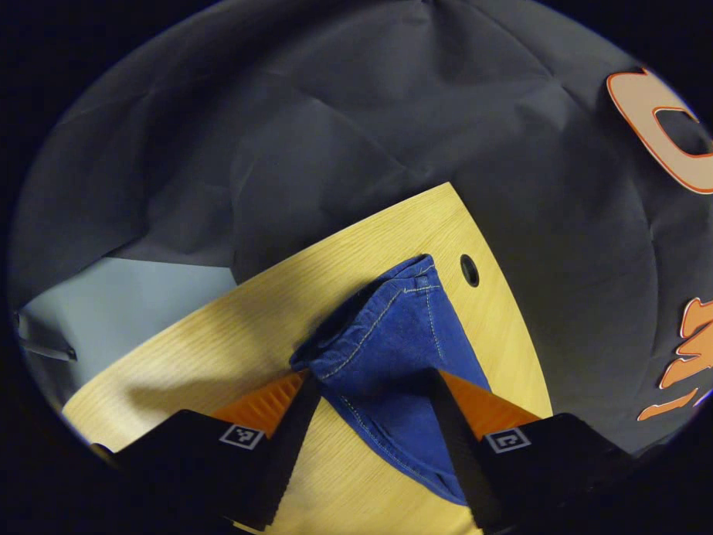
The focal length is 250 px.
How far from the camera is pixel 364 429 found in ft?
0.368

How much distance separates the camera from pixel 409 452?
11.3 centimetres

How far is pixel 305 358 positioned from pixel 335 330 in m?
0.024

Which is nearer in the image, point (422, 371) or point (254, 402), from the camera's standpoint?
point (254, 402)

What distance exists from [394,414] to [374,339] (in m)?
0.055

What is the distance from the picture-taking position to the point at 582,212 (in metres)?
0.225

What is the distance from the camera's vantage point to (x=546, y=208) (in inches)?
10.45

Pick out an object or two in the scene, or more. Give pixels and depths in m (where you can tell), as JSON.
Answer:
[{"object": "table", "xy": [231, 351]}, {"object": "jeans", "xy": [393, 343], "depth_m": 0.141}]

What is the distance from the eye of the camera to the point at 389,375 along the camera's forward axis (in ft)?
0.436

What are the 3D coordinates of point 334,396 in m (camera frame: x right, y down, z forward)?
(-0.013, 0.077, 0.114)

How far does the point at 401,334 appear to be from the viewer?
14.5cm

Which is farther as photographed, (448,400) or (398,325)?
(398,325)

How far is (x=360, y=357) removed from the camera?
12.7cm

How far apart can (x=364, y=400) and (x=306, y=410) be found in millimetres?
38

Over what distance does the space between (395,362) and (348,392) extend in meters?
0.036

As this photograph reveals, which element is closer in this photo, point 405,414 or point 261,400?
point 261,400

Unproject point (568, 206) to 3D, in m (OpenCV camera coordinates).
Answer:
(0.291, -0.100, 0.238)

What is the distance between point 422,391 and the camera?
5.36 inches
